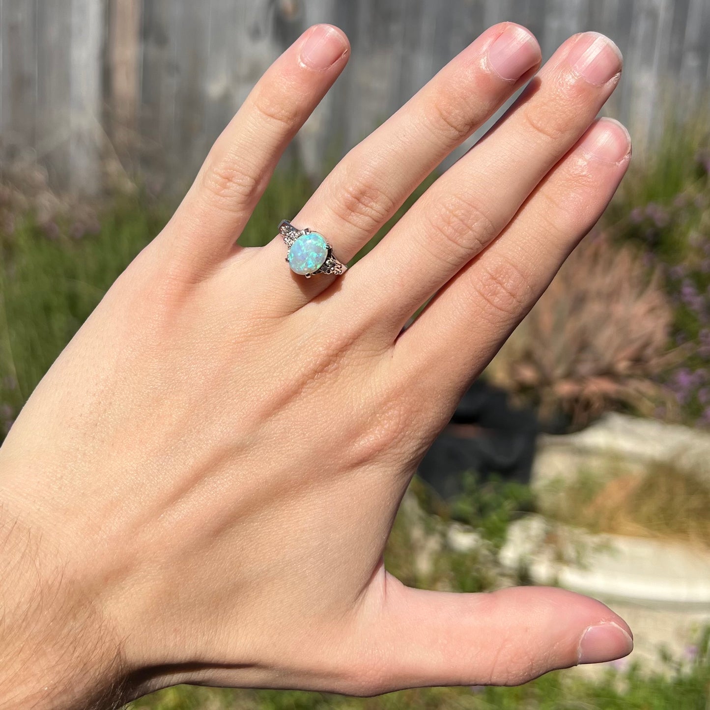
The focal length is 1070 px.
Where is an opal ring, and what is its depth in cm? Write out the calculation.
Location: (309, 251)
Endpoints: (278, 226), (337, 274)
Size in pixels = √((337 − 278)² + (274 − 226)²) = 76 px
Real size ≈ 1.9 cm
Distance from the camera = focal length × real size / size in pixels = 1070 × 1.9 / 76 = 26.8 cm
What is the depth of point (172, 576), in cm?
26.1
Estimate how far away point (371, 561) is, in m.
0.273
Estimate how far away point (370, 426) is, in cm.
27.4
